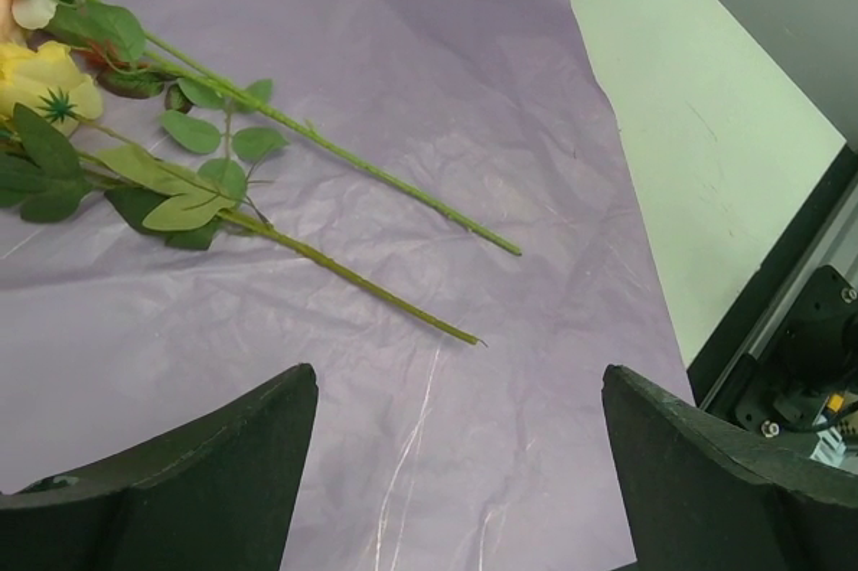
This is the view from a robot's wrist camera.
Question: Relative to my fingertips, how far to the side is the flower at (43, 80)? Answer in centimetres.
Answer: 24.8 left

Question: In the approach direction, what's the distance between the fingertips and the flower at (43, 80)? Answer in centimetres.
Answer: 23.4

